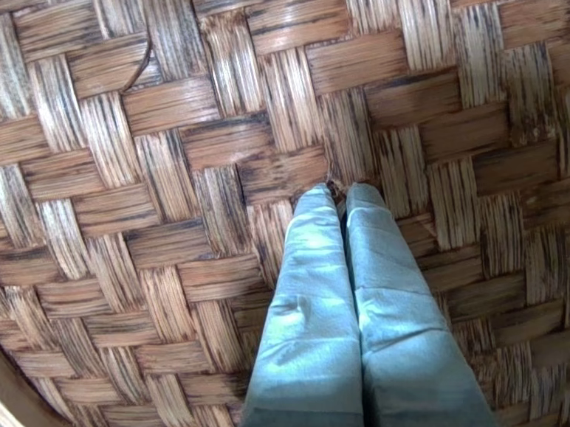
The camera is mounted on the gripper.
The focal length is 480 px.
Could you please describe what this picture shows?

A pair of gripper fingers wrapped in pale blue material reaches over a brown woven surface made of flat, interlaced strips, with part of a curved rim at the lower left.

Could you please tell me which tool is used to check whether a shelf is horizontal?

A spirit level.

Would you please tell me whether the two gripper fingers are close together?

Yes, they are.

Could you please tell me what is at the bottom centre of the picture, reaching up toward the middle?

It is a pair of gripper fingers wrapped in pale blue material.

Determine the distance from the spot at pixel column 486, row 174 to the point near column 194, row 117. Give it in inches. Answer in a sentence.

That's roughly 3.9 inches.

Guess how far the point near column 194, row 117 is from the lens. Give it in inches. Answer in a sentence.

That's 6.1 inches.

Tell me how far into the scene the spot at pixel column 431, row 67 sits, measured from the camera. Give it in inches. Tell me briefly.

Roughly 5.9 inches.

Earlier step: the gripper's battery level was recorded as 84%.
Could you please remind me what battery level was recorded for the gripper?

The gripper's battery level was recorded as 84%.

